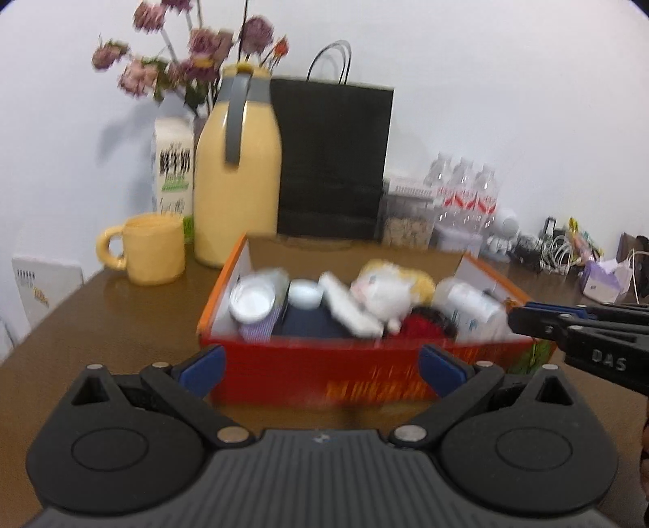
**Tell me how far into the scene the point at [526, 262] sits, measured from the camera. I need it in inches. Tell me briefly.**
In this image, the depth of the point at [526, 262] is roughly 26.2 inches.

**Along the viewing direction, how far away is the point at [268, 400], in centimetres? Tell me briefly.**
The z-distance from the camera to the point at [268, 400] is 21.0 centimetres.

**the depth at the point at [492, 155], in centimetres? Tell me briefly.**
In camera coordinates, the point at [492, 155] has a depth of 64.4 centimetres.

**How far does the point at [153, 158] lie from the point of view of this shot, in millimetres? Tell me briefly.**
The z-distance from the camera to the point at [153, 158] is 464 millimetres.

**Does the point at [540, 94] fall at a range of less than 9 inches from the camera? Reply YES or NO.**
NO

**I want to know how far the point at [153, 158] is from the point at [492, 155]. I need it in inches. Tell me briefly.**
Measured in 3D, the distance from the point at [153, 158] to the point at [492, 155] is 30.2 inches.

